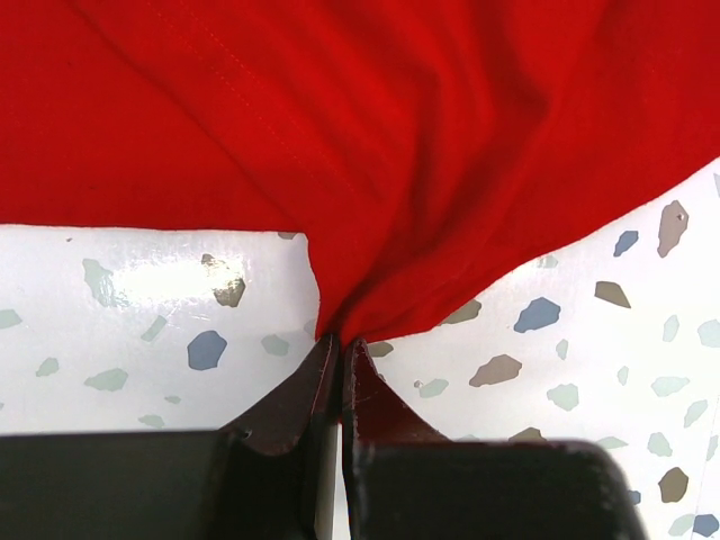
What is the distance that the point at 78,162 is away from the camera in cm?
12.9

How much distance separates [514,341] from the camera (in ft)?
0.544

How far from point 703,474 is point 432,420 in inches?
5.26

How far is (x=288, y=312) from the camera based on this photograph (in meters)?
0.151

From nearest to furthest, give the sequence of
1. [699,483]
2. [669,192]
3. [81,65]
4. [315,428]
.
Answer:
1. [315,428]
2. [81,65]
3. [669,192]
4. [699,483]

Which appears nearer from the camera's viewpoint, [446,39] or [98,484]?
[98,484]

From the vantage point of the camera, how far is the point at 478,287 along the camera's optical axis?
0.503 feet

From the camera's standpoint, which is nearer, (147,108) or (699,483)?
(147,108)

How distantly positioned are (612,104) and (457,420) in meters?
0.125

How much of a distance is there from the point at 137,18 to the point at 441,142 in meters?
0.094

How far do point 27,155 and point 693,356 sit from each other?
0.249 m

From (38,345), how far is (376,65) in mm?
142

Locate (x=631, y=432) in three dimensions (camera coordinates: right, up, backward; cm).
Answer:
(11.3, -6.8, -18.5)

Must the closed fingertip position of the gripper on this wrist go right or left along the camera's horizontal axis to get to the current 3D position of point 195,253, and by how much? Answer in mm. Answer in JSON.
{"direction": "left", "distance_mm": 48}

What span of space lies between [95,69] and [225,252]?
6.4 centimetres

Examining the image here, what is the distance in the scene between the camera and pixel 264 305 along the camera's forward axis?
149 mm

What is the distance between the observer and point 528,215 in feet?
0.485

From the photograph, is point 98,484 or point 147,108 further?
point 147,108

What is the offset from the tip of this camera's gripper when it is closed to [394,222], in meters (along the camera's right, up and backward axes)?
(0.017, 0.041, 0.003)

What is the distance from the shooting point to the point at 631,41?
13.7 centimetres

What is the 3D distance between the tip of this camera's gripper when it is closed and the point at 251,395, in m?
0.040

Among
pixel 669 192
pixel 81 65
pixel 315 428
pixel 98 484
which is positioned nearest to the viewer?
pixel 98 484

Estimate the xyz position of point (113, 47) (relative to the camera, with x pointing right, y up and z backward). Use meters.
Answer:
(-0.073, 0.065, -0.124)

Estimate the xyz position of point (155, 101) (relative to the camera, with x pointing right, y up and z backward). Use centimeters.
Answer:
(-6.3, 5.1, -12.9)

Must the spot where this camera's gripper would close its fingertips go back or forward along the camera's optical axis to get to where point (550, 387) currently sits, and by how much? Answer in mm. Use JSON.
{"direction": "forward", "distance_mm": 25}

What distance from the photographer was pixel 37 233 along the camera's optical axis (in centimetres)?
13.4

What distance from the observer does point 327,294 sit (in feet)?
0.476
